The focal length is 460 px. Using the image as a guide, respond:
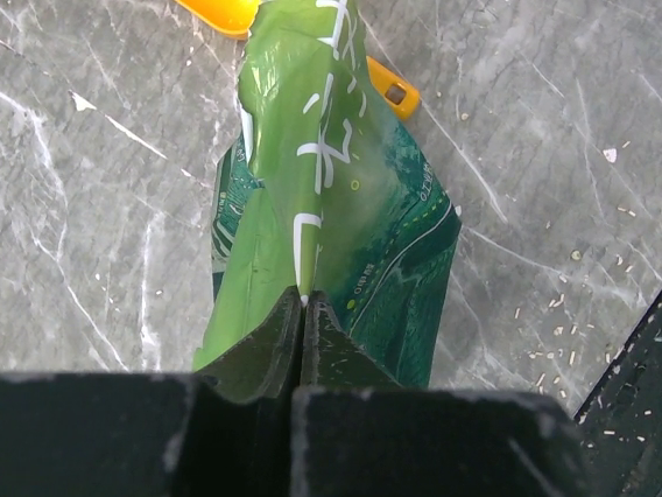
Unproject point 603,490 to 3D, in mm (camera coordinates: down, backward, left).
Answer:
(150, -282, -169)

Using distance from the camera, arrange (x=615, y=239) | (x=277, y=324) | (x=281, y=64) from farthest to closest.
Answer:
(x=615, y=239)
(x=281, y=64)
(x=277, y=324)

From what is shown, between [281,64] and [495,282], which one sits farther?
[495,282]

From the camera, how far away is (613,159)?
30.0cm

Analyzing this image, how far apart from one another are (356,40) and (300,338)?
120 millimetres

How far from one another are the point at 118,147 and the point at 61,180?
5.2 cm

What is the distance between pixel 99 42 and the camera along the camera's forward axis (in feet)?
1.156

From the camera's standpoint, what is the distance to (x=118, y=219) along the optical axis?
1.108 ft

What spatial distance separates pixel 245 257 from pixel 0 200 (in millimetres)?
269

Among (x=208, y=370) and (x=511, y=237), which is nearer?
(x=208, y=370)

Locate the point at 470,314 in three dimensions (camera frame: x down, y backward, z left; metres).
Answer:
(0.044, -0.302, -0.092)

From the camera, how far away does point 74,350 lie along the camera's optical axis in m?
0.333

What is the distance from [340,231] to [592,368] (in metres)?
0.218

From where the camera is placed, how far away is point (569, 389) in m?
0.291

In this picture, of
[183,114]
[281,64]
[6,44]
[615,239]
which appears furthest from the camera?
[6,44]

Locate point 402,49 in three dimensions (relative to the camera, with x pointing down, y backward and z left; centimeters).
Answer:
(-14.2, -32.3, -5.1)

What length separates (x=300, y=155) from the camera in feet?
0.494

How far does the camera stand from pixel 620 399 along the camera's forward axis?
11.26 inches

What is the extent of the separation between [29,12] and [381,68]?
294 millimetres

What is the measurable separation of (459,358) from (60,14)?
0.403 m

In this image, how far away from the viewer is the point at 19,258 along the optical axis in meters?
0.345

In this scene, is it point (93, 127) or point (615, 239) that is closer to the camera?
point (615, 239)

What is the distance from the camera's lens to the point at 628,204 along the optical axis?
0.296 meters
